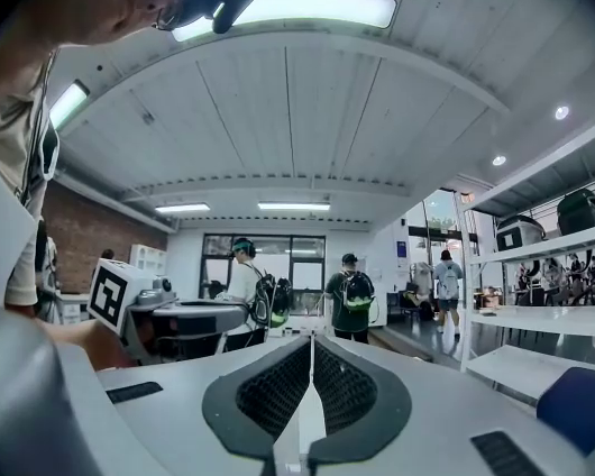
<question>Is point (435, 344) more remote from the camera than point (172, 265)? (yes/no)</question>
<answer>No.</answer>
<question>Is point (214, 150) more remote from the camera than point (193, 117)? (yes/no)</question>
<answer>Yes.</answer>
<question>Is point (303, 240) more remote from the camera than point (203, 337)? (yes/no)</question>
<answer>Yes.</answer>
